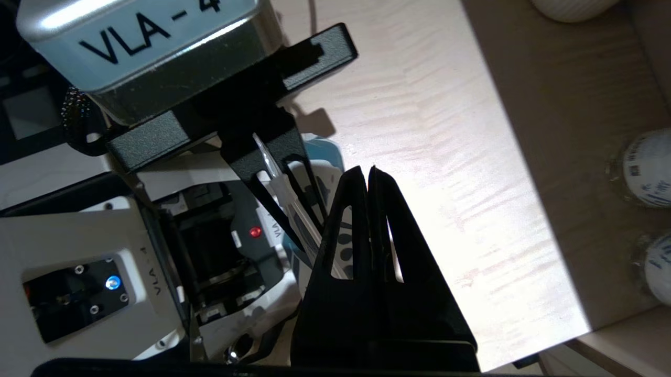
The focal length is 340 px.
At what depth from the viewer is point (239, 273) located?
0.90 meters

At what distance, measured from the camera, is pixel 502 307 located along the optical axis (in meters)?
0.32

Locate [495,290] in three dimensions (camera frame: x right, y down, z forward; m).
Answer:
(0.149, 0.098, 0.320)

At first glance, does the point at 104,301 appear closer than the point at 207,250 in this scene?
Yes

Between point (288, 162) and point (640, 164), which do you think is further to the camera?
point (640, 164)

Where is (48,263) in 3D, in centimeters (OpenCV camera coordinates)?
(-23.3, 6.1, 26.7)

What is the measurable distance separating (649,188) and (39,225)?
506 millimetres

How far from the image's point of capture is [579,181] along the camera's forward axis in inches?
12.83

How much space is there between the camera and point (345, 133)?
0.33 meters

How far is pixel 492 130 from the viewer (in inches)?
12.88

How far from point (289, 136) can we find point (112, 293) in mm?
411

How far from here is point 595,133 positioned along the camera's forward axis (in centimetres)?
32.8

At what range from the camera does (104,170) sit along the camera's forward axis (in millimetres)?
418

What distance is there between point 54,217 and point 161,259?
16.8cm

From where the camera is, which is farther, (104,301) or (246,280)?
(246,280)

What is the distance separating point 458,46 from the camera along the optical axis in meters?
0.33

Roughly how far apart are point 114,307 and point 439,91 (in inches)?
18.52

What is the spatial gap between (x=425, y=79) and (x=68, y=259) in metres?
0.36

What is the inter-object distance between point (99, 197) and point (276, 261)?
1.578 feet

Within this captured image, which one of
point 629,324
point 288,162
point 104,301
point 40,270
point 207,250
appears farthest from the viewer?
point 207,250

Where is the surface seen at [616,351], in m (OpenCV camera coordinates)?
(0.235, 0.140, 0.284)

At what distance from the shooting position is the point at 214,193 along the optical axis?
0.90m

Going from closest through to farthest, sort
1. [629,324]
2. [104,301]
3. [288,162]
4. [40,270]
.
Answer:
[288,162] → [40,270] → [629,324] → [104,301]
